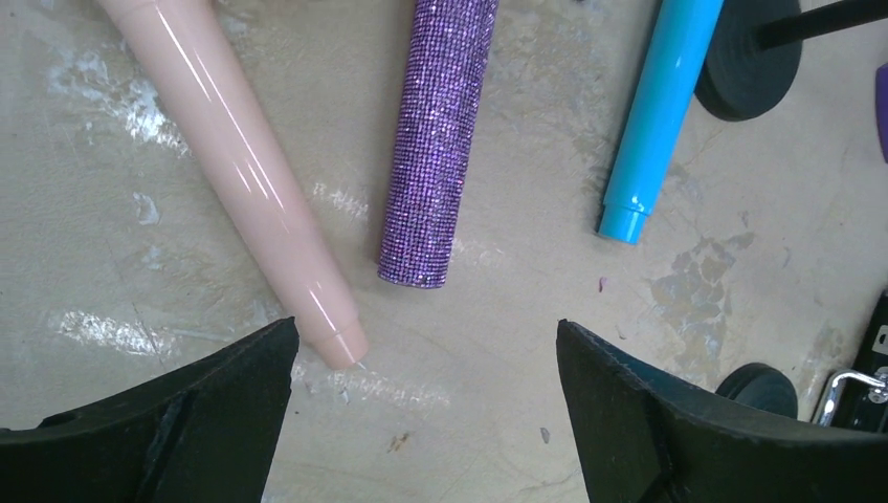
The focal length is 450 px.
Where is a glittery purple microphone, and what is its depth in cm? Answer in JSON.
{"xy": [451, 36], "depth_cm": 20.8}
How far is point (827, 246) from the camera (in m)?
0.414
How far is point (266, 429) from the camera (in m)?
0.120
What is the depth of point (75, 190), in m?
0.193
